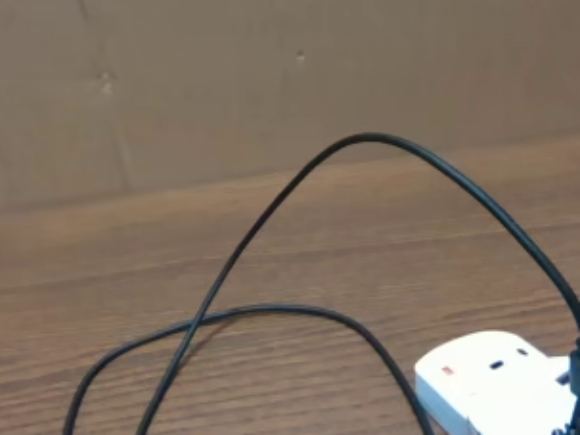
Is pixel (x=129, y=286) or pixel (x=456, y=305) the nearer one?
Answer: pixel (x=456, y=305)
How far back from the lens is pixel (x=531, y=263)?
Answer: ~44.1 cm
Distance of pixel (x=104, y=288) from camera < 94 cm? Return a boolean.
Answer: true
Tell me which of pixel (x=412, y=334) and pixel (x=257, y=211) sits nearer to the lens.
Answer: pixel (x=412, y=334)
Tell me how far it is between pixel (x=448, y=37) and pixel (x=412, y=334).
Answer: ~31.4 cm
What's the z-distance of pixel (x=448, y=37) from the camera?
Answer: ~58.0 cm
